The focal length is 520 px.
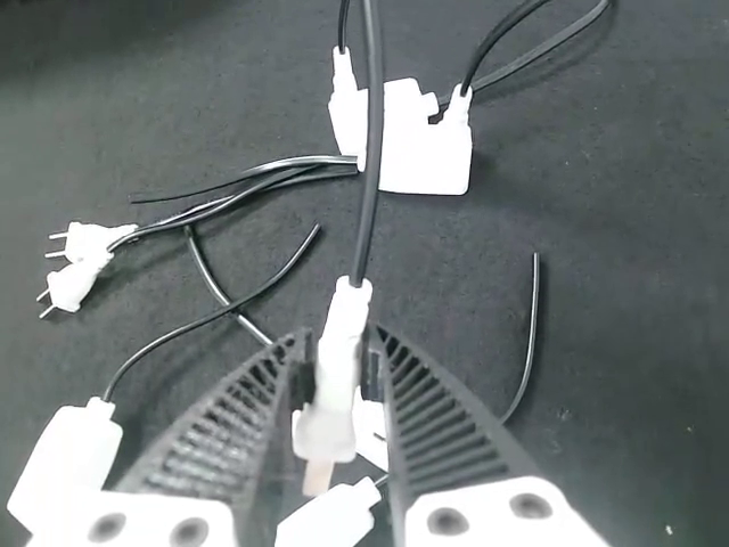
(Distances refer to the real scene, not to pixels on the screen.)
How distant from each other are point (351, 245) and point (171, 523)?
19.1cm

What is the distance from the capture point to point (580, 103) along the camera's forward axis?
261mm

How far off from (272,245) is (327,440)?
0.503 feet

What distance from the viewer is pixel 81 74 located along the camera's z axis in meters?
0.37

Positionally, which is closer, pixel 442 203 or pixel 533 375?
pixel 533 375

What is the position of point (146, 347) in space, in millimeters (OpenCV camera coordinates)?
(-104, 40, 255)

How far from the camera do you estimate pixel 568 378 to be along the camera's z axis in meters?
0.21

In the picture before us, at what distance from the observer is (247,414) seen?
98 mm

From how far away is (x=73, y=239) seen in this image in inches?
11.30

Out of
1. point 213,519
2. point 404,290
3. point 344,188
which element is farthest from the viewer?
point 344,188

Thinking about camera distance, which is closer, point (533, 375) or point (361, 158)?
point (533, 375)

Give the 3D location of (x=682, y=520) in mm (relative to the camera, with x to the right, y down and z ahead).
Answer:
(113, 88, 179)

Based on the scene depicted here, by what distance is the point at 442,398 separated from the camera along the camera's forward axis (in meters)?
0.10

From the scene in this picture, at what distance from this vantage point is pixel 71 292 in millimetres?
272

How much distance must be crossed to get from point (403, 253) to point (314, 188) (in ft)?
0.21

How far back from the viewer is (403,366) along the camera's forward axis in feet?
0.37

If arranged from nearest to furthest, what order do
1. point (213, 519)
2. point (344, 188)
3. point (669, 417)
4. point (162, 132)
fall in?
point (213, 519) < point (669, 417) < point (344, 188) < point (162, 132)

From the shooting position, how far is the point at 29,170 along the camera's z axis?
1.104 ft

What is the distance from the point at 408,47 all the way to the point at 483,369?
19.6cm

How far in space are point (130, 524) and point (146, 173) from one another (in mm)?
273

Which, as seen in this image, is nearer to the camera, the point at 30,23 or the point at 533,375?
the point at 533,375

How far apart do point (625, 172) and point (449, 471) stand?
0.666 feet

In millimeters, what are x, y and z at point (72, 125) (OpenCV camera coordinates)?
(-190, -94, 346)
